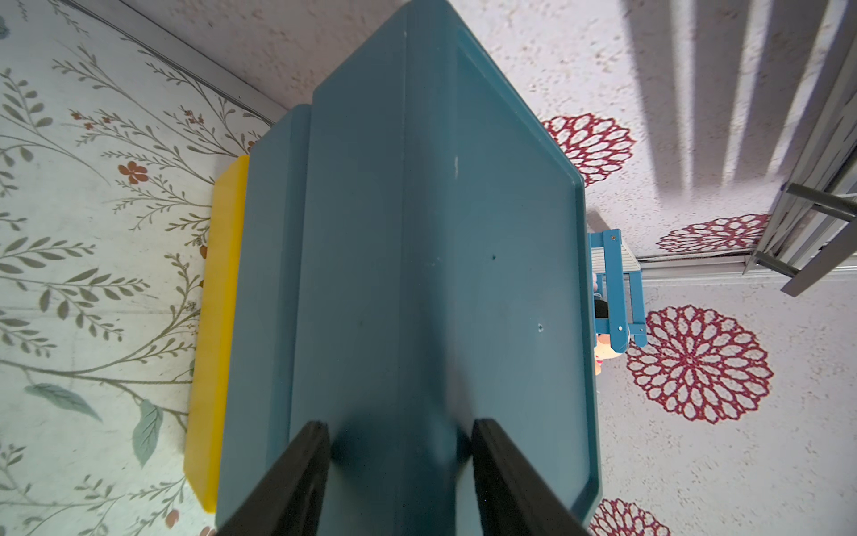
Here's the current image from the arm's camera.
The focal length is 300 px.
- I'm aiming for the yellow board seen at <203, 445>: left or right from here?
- Left, no doubt.
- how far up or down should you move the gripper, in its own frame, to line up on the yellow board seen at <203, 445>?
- It's 80 mm down.
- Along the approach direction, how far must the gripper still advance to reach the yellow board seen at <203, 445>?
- About 50 mm along the axis.
